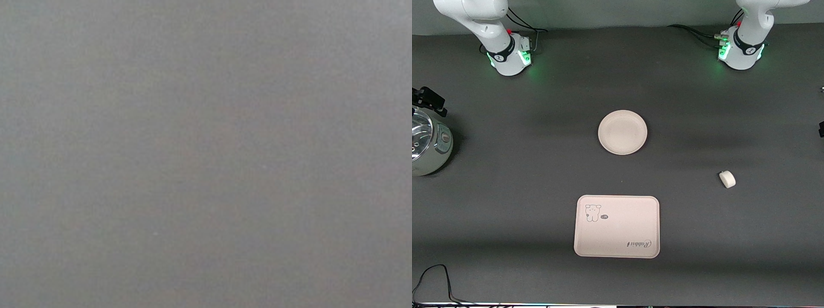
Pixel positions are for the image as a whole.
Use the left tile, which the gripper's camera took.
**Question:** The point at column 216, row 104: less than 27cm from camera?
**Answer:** nope

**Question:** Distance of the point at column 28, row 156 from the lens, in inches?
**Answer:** 23.9in

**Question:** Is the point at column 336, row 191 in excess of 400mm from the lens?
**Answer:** yep

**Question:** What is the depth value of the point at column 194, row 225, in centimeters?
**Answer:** 58.3cm

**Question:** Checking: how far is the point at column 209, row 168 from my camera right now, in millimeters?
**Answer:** 578mm

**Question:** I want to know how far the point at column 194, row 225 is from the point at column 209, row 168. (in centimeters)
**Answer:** 5.8cm

